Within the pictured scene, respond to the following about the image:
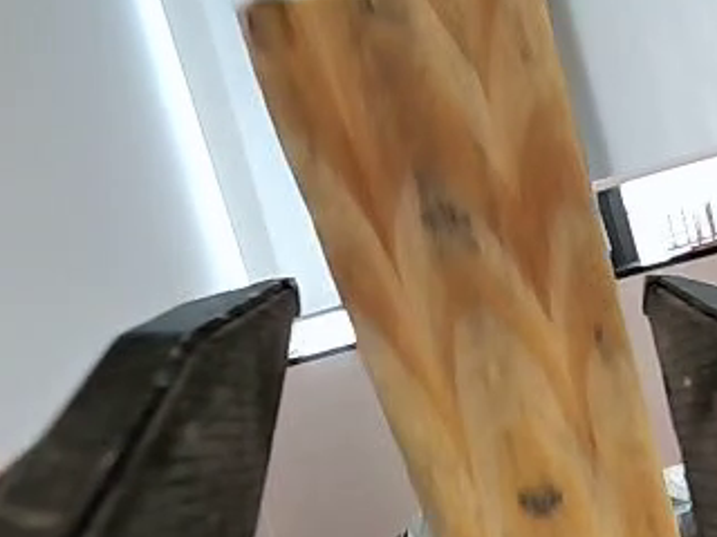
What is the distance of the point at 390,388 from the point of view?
10.0 cm

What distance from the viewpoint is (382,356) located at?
0.100 meters

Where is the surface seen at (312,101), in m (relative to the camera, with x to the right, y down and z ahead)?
(-0.006, -0.023, 0.098)

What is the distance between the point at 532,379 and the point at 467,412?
0.011 metres

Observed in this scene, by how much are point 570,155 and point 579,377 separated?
0.110 feet

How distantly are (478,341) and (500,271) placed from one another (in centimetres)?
1.1

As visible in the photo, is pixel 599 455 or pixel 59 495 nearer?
pixel 59 495

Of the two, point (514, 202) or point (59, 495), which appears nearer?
point (59, 495)

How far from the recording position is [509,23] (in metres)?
0.097

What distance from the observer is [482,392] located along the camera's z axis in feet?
0.324

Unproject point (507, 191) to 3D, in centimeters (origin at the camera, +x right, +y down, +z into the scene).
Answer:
(2.2, -1.1, 9.8)

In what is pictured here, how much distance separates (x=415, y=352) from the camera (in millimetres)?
99

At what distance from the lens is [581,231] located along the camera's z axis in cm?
9.9

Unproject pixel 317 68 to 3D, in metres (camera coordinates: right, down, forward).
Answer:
(-0.006, -0.028, 0.097)

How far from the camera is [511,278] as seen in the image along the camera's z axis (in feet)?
0.322

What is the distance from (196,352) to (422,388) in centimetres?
3.8

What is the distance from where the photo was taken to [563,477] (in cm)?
9.9

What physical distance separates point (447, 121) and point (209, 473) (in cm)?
5.6

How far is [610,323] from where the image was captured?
0.326 ft
